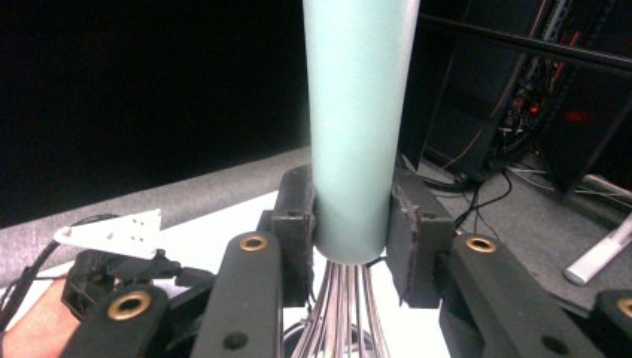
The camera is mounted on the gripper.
The spot at pixel (380, 52) further away than the spot at pixel (543, 272)? True or false?
False

Find out if the spot at pixel (343, 85) is farther than 20 centimetres from the camera
True or false?
False

How much farther into the scene does the spot at pixel (558, 87) lie than the spot at pixel (125, 90) (centimetres)?
54.7

Which one is closer to the lens, the handle at (358, 112) or the spot at pixel (535, 236), in this image?
handle at (358, 112)

Need depth of the spot at pixel (70, 64) from the camera. Give it in centimetres.
98.1

need distance the spot at pixel (543, 272) to the handle at (358, 112)
Give it in centimetres.
149.4

Can you estimate how far the spot at pixel (380, 52) is from the spot at pixel (70, 64) (centimetres)?
122.6

